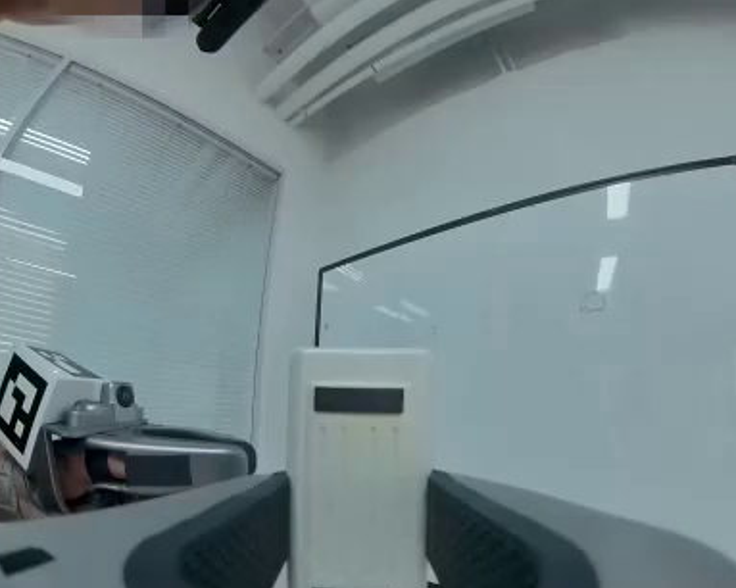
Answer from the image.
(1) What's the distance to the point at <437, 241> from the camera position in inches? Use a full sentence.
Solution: The camera sees the point at <437, 241> at a depth of 30.3 in.
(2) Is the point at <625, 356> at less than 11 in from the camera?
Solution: no
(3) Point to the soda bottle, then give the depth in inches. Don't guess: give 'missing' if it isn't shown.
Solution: missing
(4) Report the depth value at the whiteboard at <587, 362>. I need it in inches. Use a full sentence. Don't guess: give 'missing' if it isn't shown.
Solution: From where the picture was taken, the whiteboard at <587, 362> is about 18.8 in away.
